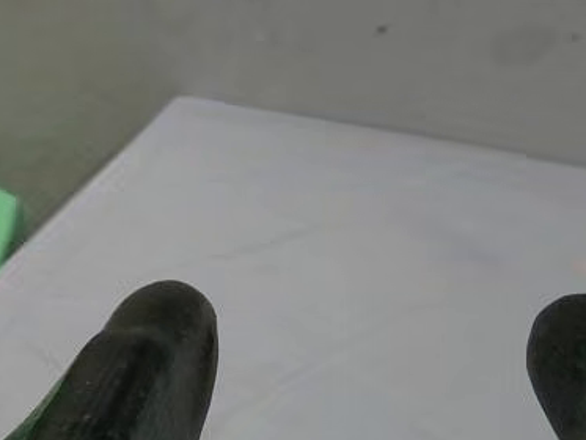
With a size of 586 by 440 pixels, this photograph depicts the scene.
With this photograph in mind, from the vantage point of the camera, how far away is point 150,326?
0.275 ft

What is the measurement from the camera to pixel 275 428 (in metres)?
0.247

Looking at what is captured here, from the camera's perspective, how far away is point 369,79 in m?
0.889

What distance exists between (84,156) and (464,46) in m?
0.553

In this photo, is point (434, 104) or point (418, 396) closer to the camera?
point (418, 396)

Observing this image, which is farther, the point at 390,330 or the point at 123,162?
the point at 123,162

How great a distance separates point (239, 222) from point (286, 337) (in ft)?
0.509

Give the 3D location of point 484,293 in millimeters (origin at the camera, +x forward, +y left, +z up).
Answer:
(404, -124, -47)

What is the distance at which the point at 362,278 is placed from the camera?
39.5cm

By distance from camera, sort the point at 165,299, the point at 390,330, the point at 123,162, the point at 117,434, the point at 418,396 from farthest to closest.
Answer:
1. the point at 123,162
2. the point at 390,330
3. the point at 418,396
4. the point at 165,299
5. the point at 117,434

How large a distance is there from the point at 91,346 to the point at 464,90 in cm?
87.7

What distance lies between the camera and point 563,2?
861mm

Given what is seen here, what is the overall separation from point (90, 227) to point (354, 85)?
561 millimetres

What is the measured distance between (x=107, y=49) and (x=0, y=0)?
0.484ft

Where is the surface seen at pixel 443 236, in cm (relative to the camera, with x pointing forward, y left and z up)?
(49.4, -11.8, -1.3)

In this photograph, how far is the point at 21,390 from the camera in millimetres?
246

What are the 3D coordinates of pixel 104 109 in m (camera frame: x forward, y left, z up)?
(0.912, 0.260, 0.152)

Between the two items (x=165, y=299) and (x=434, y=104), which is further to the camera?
(x=434, y=104)

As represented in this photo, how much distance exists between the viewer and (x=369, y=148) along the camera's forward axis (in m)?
0.798

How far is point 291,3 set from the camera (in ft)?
2.851

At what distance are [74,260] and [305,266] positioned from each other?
135 millimetres

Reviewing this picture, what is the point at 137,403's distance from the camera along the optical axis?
6.7 centimetres

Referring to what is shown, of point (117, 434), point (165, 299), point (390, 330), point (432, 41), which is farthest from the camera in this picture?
point (432, 41)
